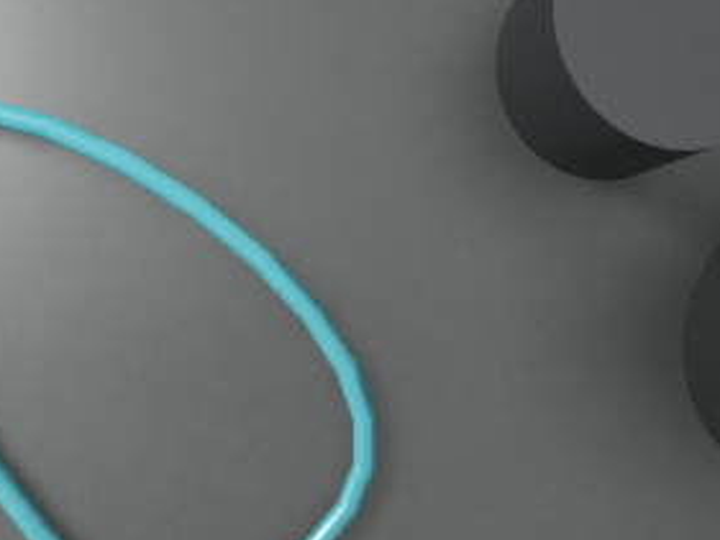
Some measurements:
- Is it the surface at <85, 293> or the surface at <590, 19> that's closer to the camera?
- The surface at <590, 19>
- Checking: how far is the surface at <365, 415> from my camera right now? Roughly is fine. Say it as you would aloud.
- Twenty centimetres
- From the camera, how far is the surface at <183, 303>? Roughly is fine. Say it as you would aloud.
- Twenty-one centimetres
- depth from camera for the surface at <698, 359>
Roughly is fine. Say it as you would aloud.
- Twenty-one centimetres
